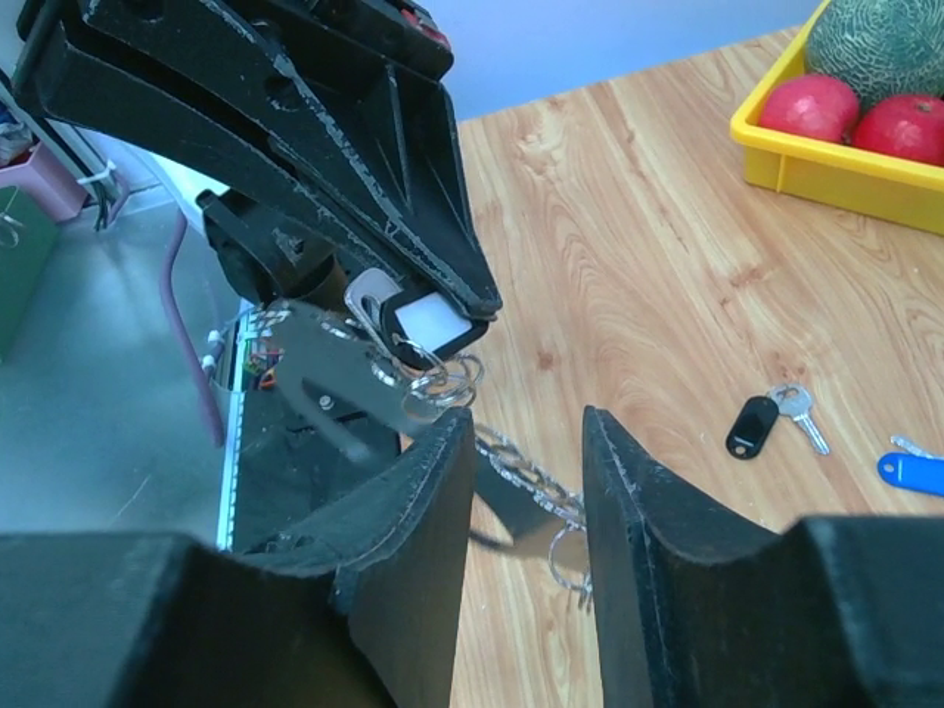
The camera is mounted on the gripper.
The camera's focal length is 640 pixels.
To reach the horizontal middle of the picture, the key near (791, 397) must slide left.
To get to the spot where the key near (791, 397) is, the blue tag near (916, 472) should go, by the camera's axes, 53 millimetres left, 40 millimetres up and 50 millimetres forward.
